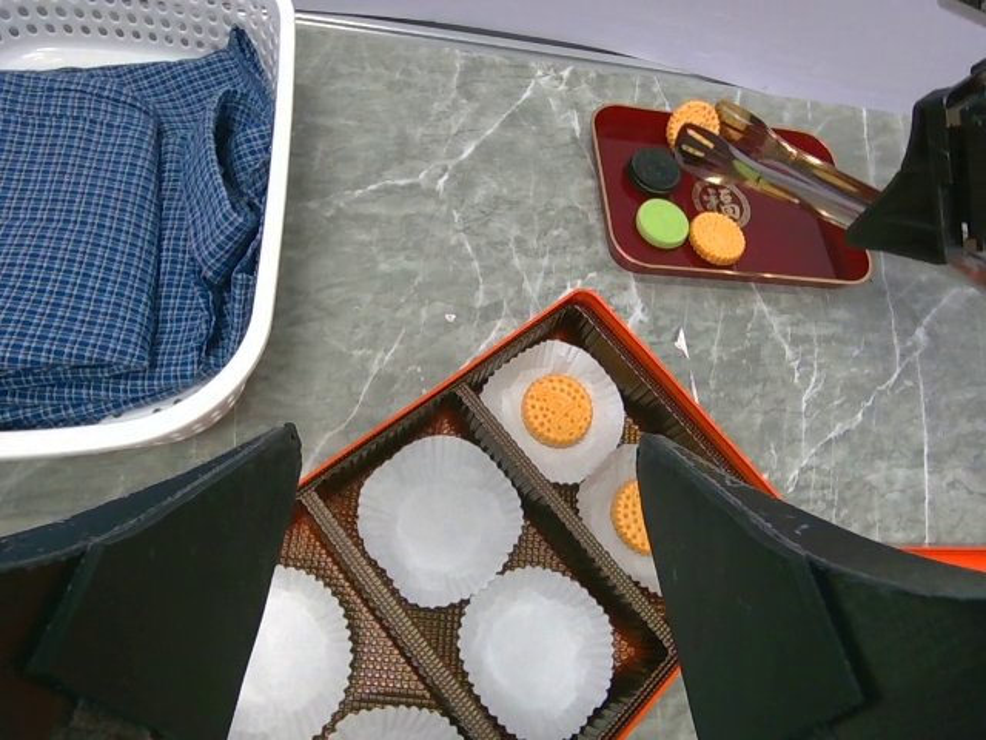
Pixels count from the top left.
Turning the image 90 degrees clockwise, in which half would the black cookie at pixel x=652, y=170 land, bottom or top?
bottom
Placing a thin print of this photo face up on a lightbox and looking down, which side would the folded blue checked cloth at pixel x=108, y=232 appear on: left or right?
left
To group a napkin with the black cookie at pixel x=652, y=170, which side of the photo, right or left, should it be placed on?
right
